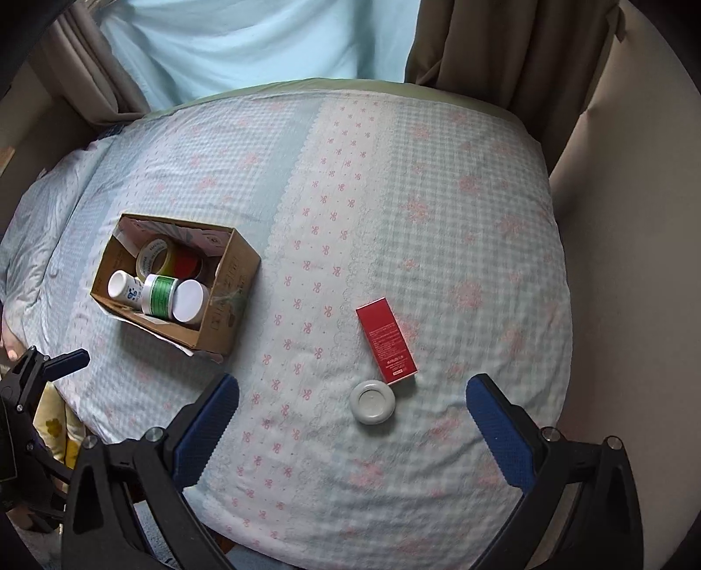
Distance from camera: which is greater, the bed located at x=438, y=184 or the small white jar located at x=373, y=401?
the bed

Checking: how far is the red box located at x=386, y=340 from my camera right now? Say it as you would aloud.
three hundred twenty-seven millimetres

Which is nearer to us in this shot, the surface at x=451, y=122 or the surface at x=511, y=432?
the surface at x=511, y=432

what is distance of the surface at x=156, y=257 to the camera
Say it as you would aloud.
four hundred thirty-nine millimetres

Can you tell if the surface at x=504, y=108 is closer to the camera than the surface at x=567, y=366? Write 1 for yes and 0 for no.
0

please estimate depth for the surface at x=398, y=382
Say it as you would aloud.
three hundred forty-four millimetres

Find out if the surface at x=301, y=511 is farther than 200 millimetres from the camera
Write 1 for yes and 0 for no.
1

